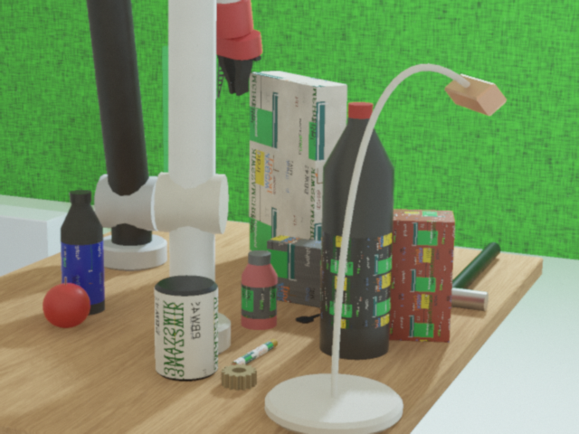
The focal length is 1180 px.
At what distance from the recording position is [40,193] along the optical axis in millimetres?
5400

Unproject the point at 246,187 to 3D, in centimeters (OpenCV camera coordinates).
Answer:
(-18.2, -12.5, 498.1)

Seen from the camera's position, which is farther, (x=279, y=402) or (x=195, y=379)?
(x=195, y=379)

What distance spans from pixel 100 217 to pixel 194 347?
0.52 meters

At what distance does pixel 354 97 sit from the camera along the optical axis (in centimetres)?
470.8

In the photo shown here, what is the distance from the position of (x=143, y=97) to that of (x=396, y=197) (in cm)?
120.5

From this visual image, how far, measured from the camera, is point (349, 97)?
15.472 ft

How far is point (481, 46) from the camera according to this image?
175.83 inches

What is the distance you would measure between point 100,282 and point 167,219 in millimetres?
237

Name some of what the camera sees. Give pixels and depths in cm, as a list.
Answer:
- gear (239, 377): 134.3 cm
- can (186, 327): 135.0 cm

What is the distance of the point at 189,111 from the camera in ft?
4.58

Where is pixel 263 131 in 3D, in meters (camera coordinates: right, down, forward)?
(-0.040, -0.133, 1.831)

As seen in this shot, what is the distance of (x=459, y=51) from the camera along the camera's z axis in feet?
14.78

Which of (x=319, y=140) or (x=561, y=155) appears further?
(x=561, y=155)

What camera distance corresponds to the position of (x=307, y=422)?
121.8 cm

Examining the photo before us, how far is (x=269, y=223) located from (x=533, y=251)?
2.88m

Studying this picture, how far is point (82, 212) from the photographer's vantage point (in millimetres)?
1581
